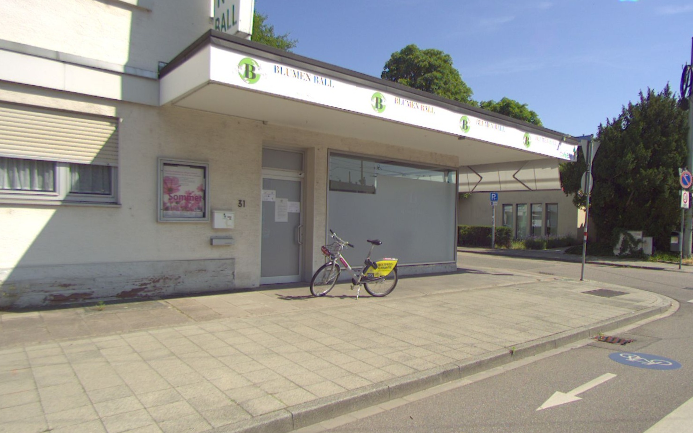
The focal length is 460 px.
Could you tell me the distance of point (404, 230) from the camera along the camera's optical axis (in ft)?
36.8

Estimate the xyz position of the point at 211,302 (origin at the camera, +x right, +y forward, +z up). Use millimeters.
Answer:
(-2110, 7333, -1299)

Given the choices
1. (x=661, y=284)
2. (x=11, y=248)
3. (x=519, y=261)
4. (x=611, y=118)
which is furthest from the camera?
(x=611, y=118)

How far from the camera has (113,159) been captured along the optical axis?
7.35 meters

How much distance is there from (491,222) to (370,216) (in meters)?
20.8

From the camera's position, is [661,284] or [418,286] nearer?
[418,286]

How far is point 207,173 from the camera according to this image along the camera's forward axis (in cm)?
826

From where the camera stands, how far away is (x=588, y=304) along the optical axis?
8.22m

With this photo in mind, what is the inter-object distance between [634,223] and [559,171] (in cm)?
456

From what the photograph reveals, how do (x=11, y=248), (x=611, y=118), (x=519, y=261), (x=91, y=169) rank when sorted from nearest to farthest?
1. (x=11, y=248)
2. (x=91, y=169)
3. (x=519, y=261)
4. (x=611, y=118)

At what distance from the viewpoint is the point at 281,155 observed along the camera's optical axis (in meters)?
9.43

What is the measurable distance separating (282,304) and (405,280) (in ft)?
11.9

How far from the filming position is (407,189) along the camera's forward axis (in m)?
11.3

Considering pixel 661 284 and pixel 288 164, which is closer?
pixel 288 164

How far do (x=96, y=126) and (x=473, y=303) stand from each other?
661 centimetres

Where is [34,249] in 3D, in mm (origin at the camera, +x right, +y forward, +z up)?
(-4377, 6722, -454)

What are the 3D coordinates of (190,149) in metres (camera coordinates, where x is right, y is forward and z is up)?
(-2.65, 8.06, 1.10)

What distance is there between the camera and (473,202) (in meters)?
30.6

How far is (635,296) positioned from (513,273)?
3.58 m

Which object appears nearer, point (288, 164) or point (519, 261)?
point (288, 164)

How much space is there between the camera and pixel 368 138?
10.4m

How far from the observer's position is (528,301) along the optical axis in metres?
8.42

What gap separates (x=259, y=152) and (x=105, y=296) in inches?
144
